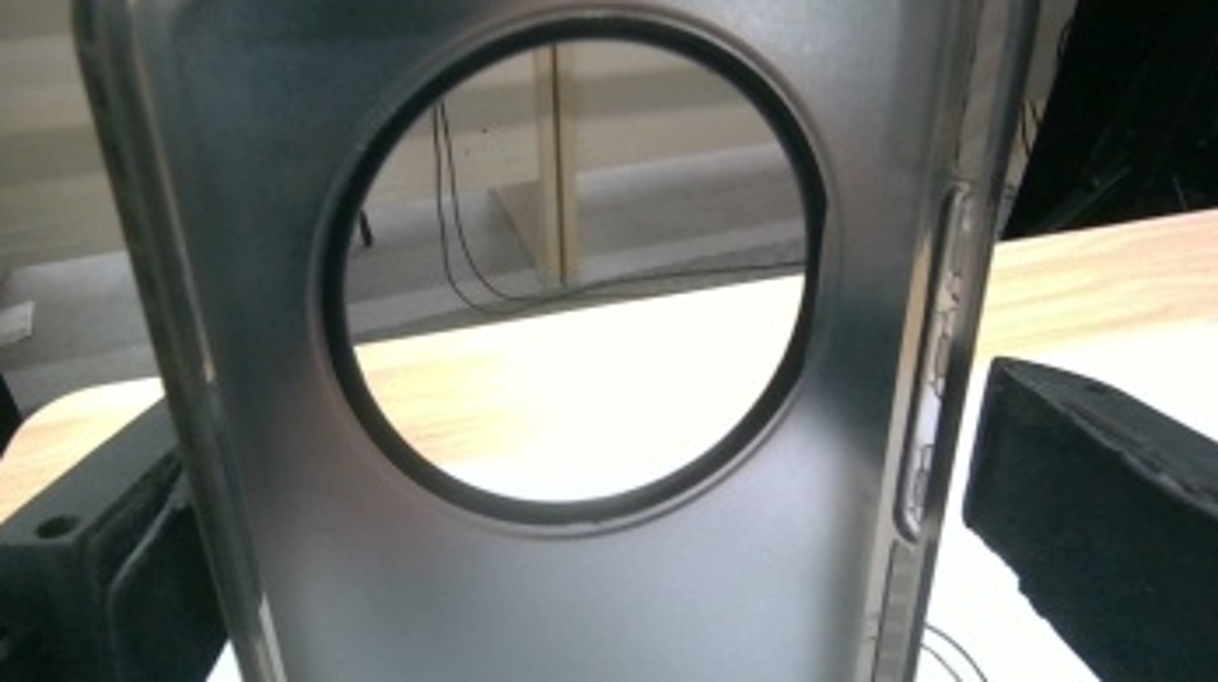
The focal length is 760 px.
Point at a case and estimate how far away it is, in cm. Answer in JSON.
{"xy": [673, 620], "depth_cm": 8.2}
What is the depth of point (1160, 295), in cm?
32.9
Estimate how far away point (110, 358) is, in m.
1.470
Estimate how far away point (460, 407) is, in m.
0.282
